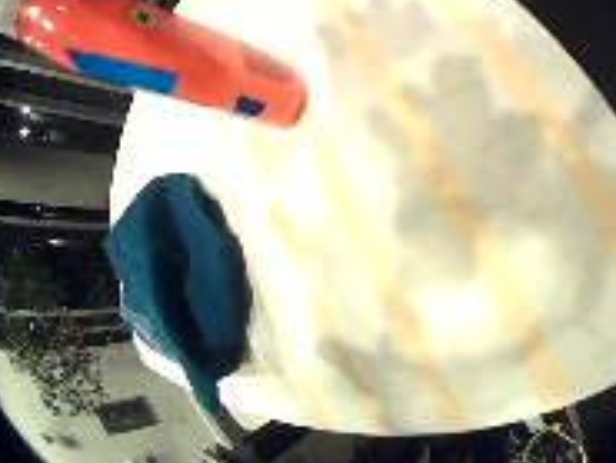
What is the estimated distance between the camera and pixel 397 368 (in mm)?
162

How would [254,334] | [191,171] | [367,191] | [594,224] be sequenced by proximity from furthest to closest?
[191,171] > [254,334] > [367,191] > [594,224]

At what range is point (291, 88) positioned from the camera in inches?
6.58

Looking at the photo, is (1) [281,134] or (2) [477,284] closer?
(2) [477,284]

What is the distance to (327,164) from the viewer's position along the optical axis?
0.177 metres

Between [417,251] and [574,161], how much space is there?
0.330 ft

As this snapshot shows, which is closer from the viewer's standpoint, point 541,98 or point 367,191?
point 541,98

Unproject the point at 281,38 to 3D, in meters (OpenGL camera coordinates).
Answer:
(-0.039, 0.185, -0.204)

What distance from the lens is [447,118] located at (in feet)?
0.373

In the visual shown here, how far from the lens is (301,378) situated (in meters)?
0.234

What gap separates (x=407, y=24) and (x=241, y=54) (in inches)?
4.56

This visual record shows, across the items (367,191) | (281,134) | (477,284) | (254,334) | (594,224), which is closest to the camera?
(594,224)

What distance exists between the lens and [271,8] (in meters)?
0.216

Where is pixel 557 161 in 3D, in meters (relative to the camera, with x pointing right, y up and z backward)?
(0.120, 0.027, -0.078)

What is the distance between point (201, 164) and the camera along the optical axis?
0.323m

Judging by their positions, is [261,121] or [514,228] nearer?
[514,228]

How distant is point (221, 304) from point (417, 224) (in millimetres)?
199

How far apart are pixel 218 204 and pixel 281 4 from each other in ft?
0.764

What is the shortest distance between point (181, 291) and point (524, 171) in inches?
12.38

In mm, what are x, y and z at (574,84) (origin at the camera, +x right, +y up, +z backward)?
(130, 66, -61)

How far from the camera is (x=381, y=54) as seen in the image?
135mm

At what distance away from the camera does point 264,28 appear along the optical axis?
223mm

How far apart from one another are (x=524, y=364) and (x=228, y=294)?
241 millimetres
